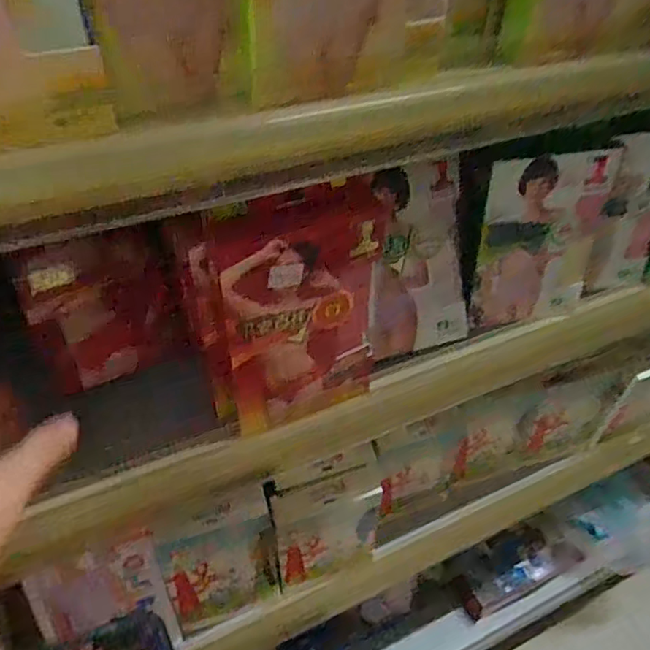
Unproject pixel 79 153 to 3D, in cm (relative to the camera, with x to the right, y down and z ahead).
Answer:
(-11.7, -8.2, 27.2)

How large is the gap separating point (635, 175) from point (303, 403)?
369 millimetres

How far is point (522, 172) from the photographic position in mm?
457

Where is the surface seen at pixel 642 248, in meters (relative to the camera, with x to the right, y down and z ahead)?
(0.315, -0.076, 0.564)

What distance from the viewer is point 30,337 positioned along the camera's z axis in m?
0.46

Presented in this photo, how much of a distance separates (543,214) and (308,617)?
0.73m

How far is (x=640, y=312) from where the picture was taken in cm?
87.4

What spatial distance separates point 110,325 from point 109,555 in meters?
0.23

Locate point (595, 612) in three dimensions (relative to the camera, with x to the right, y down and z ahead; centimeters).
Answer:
(50.1, 53.2, 105.1)

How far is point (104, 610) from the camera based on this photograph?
560 mm

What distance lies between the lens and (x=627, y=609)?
3.447ft

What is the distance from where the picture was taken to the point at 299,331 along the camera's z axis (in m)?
0.40

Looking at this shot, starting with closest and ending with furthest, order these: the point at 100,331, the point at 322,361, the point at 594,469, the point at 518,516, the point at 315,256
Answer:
the point at 315,256
the point at 322,361
the point at 100,331
the point at 594,469
the point at 518,516

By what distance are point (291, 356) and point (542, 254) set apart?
0.26 m

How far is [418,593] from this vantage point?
966mm

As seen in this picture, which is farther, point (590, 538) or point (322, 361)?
point (590, 538)

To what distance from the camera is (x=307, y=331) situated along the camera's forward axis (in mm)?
401

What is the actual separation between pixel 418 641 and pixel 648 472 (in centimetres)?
51.7

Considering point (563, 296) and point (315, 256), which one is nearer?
point (315, 256)

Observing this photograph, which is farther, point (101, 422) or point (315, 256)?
point (101, 422)

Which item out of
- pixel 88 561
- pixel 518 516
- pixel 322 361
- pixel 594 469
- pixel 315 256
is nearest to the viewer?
pixel 315 256

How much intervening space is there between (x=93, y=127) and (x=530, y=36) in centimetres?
28.7

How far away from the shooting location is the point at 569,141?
0.44m
